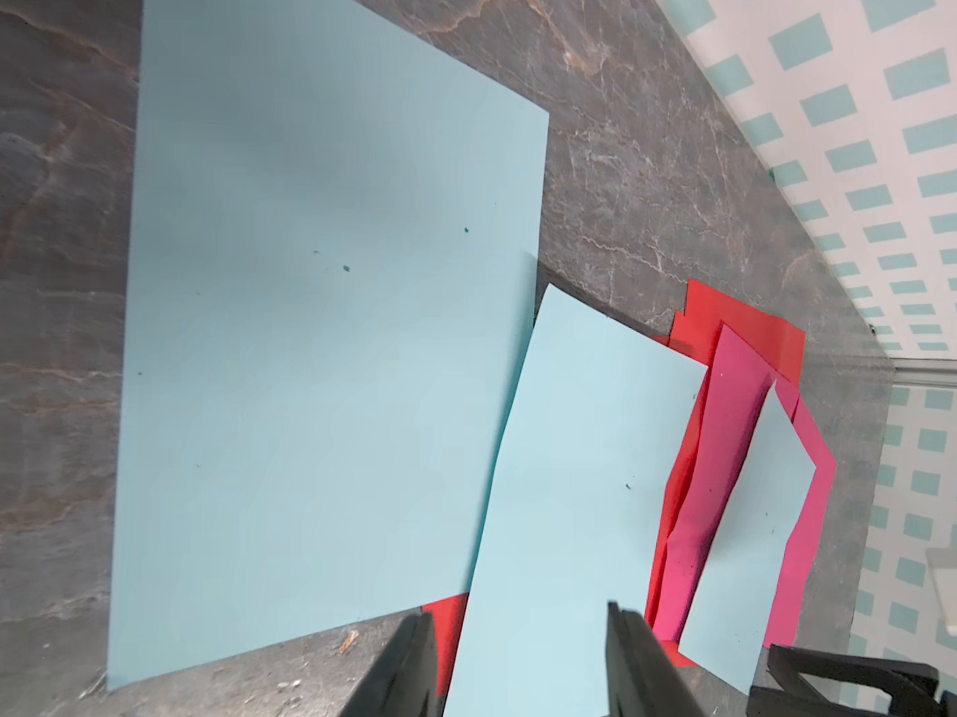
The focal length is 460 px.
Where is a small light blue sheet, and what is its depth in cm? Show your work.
Pixel: (722, 637)
Edges: (712, 673), (788, 418)
Apparent span = sqrt((788 - 712)**2 + (673 - 418)**2) = 266 px
Physical span ~ 21.2 cm
Depth = focal length * physical span / apparent span = 460 * 21.2 / 266 = 36.7 cm
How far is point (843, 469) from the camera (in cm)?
53.5
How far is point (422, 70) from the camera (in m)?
0.174
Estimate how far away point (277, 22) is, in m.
0.143
